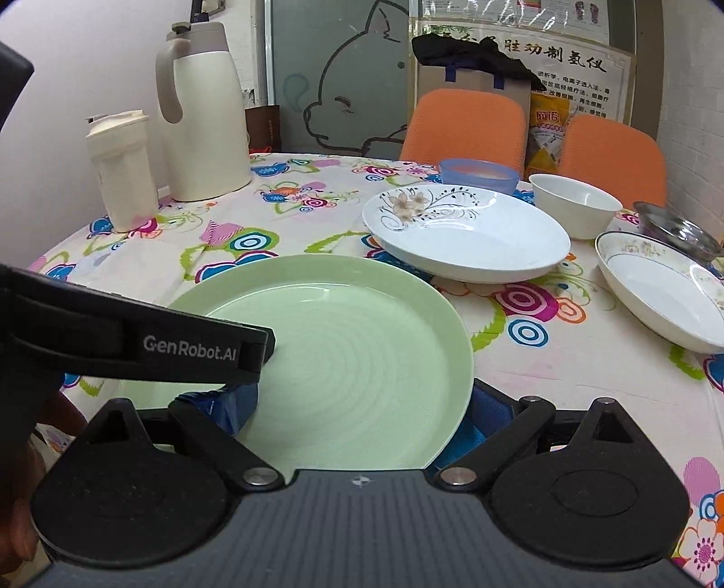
Looking at this photo, is the point at 386,377 or the point at 388,307 farther from where the picture was taken?
Answer:
The point at 388,307.
Tell me which of the point at 149,187 and the point at 487,474 sits nearer to the lens.
Answer:
The point at 487,474.
Length of the straight line joining the point at 474,272 and the point at 388,307? Report lengths in mm.
Answer:
~62 mm.
Need the farther of the point at 448,417 and the point at 330,108 from the camera.
Answer:
The point at 330,108.
Find the real distance, not the image one, between the point at 448,417 and the point at 330,108. Report lengths in mm.
Answer:
~1689 mm.
What's the z-distance of the point at 474,272 from the camera? Report lengths in mm.
Answer:
~202 mm.
What's the spatial distance between the point at 386,377 and the point at 487,474? Report lengths in mm.
Answer:
~94 mm.
